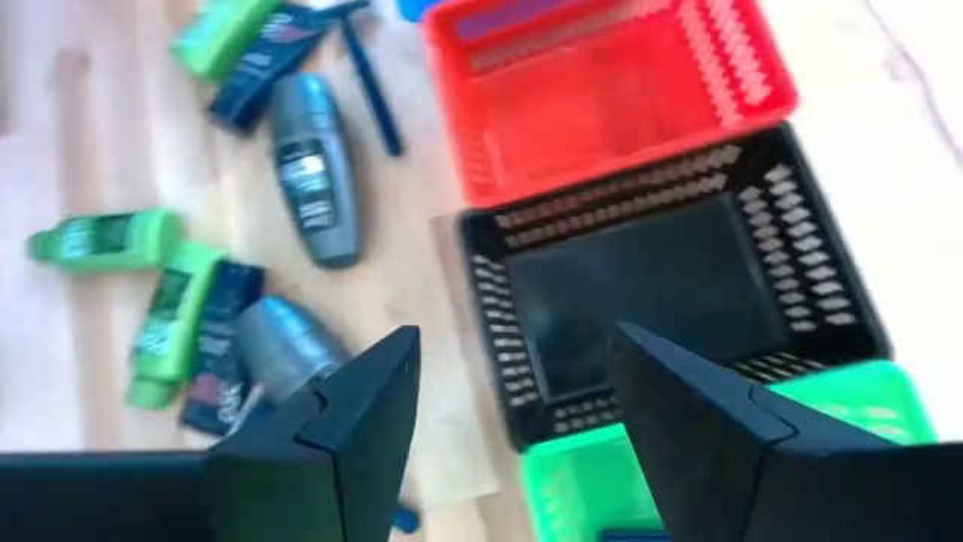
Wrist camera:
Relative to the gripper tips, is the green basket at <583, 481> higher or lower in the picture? Lower
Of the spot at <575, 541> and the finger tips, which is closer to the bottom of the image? The spot at <575, 541>
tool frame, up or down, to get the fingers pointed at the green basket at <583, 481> Down
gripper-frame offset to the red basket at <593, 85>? 2.2 inches right, 2.2 inches up, 8.4 inches forward
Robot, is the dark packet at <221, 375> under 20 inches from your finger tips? Yes
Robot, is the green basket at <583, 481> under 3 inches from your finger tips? No
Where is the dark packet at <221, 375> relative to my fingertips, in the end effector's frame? 6.3 inches left, 3.9 inches down, 5.7 inches forward
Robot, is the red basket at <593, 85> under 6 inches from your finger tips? No
